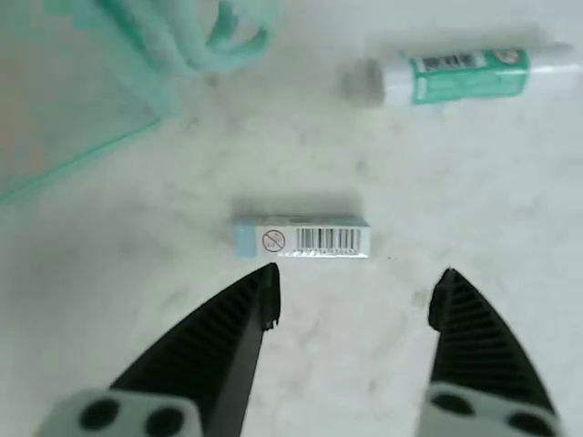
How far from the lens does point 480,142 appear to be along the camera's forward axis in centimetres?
20.5

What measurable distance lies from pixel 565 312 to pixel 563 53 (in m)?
0.135

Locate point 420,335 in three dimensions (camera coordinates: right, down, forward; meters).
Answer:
(0.064, 0.062, 0.218)

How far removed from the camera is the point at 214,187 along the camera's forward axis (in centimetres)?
19.1

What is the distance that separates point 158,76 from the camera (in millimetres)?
183

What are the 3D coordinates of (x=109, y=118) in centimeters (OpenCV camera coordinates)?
(-8.5, -4.5, 18.4)

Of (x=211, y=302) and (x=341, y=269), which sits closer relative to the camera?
(x=211, y=302)

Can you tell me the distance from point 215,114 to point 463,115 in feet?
0.387

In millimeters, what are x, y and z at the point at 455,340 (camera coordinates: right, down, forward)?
(36, 28, 96)

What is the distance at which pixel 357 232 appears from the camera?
0.620ft

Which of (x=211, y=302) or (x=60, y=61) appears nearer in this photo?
(x=211, y=302)

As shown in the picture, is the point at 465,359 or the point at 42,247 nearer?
the point at 465,359

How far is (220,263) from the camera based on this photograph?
19.7 centimetres

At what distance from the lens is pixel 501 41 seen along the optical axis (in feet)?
0.646

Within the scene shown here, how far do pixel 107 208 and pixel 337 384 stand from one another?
14.6cm

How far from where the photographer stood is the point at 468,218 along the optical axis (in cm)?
21.1

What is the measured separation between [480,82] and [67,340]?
0.734 feet

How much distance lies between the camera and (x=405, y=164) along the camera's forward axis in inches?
7.95

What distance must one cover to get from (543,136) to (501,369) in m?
0.164

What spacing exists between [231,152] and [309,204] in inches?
1.72

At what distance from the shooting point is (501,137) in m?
0.206
